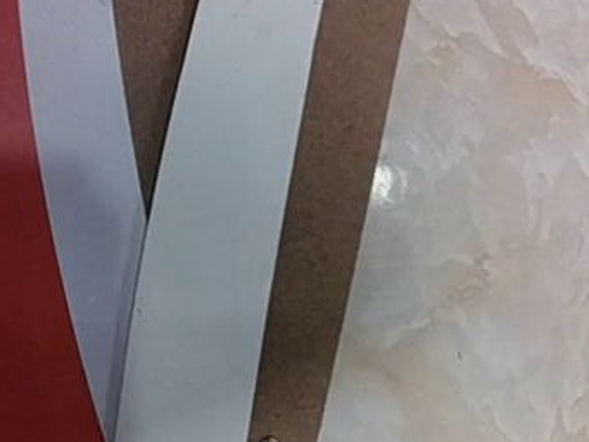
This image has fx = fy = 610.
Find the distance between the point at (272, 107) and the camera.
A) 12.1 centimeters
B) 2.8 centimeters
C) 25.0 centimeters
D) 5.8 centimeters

A

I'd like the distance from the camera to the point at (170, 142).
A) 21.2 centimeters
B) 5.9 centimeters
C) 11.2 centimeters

C

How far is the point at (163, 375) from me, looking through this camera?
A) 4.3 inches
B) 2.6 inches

A

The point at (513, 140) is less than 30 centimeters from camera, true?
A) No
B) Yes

B

